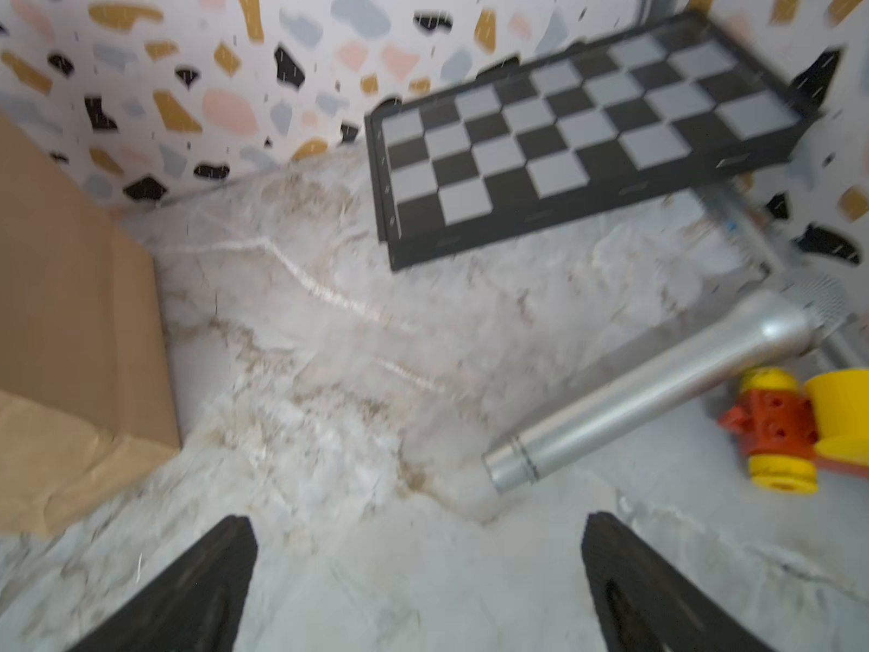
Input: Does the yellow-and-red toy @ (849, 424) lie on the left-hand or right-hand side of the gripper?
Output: right
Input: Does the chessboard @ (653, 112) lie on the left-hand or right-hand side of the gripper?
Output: right
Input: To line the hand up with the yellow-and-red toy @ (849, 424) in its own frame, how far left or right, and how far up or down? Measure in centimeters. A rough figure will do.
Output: right by 20 centimeters, down by 3 centimeters
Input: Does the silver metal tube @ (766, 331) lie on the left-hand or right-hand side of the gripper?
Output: right
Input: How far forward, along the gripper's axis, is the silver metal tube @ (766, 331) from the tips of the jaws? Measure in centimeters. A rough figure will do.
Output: ~13 centimeters
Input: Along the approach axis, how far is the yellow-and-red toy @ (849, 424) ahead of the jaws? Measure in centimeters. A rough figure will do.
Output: ~7 centimeters
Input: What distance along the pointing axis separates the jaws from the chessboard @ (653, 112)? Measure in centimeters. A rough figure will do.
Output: ~30 centimeters
